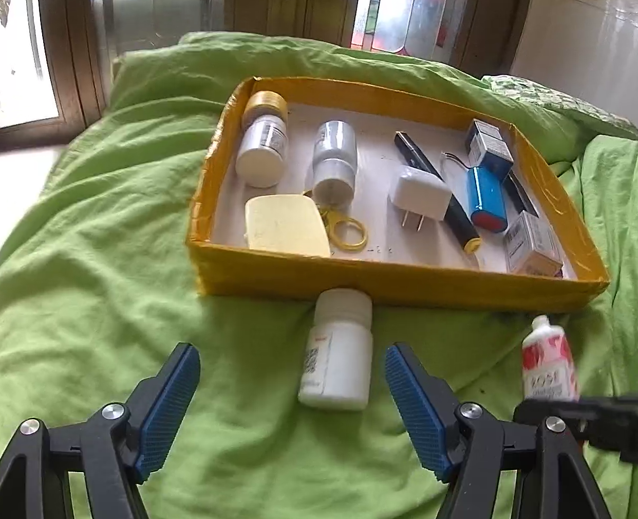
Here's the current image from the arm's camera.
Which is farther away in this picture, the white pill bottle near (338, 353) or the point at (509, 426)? white pill bottle near (338, 353)
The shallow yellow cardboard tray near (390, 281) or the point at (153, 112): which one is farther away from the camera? point at (153, 112)
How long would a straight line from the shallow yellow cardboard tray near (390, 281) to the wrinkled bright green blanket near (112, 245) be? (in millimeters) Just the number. 160
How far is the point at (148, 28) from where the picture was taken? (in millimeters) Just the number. 754
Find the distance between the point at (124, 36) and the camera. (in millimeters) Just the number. 755
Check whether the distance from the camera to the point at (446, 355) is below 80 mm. no
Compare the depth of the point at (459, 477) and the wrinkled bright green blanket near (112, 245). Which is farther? wrinkled bright green blanket near (112, 245)
